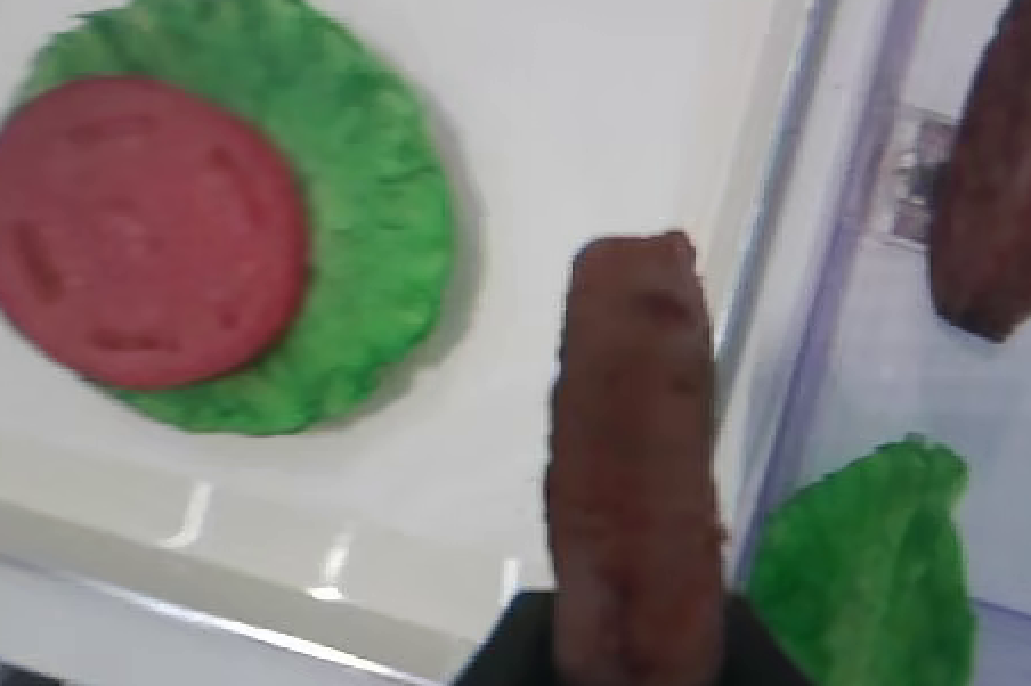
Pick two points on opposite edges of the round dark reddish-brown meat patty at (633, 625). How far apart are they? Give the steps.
Actual span ≈ 1.5 cm
Edges: (554, 625), (722, 626)
Apparent span = sqrt((722 - 554)^2 + (626 - 625)^2) = 168 px
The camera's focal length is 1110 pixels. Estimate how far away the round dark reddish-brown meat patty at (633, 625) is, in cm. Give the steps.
Distance = focal length * actual span / apparent span = 1110 * 1.5 / 168 = 9.9 cm
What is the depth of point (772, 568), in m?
0.27
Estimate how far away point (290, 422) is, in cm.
29.9
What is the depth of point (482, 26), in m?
0.31
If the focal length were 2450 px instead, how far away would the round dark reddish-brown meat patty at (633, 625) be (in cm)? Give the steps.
Distance = focal length * actual span / apparent span = 2450 * 1.5 / 168 = 21.9 cm
